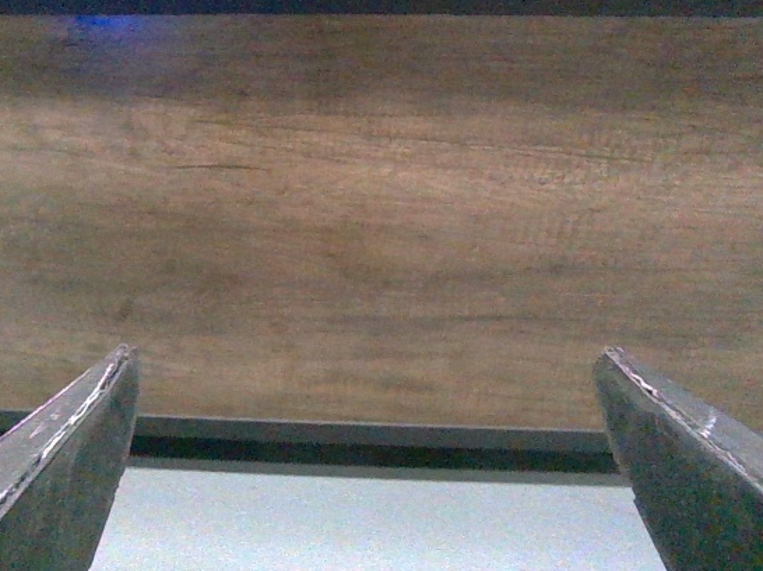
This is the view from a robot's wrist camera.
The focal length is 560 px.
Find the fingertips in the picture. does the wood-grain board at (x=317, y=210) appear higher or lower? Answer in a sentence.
In the picture, the wood-grain board at (x=317, y=210) appears higher than the fingertips.
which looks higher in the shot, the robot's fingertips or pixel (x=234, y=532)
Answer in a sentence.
In the shot, the robot's fingertips appear higher than pixel (x=234, y=532).
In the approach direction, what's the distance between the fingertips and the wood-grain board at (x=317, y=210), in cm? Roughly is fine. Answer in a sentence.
Moving straight along its axis, the tool tip reaches the level of the wood-grain board at (x=317, y=210) after 32 cm.
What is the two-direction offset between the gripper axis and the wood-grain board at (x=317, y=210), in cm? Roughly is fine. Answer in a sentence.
The gripper should go 1 cm to the left and 13 cm down.
